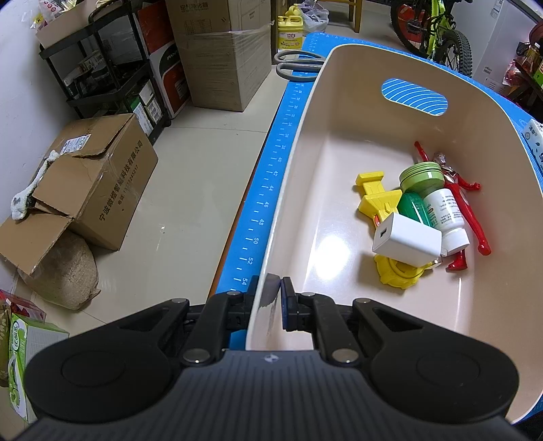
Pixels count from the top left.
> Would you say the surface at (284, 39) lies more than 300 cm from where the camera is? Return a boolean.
false
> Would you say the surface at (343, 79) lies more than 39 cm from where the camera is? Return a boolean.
false
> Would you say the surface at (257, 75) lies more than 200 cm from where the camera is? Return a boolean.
false
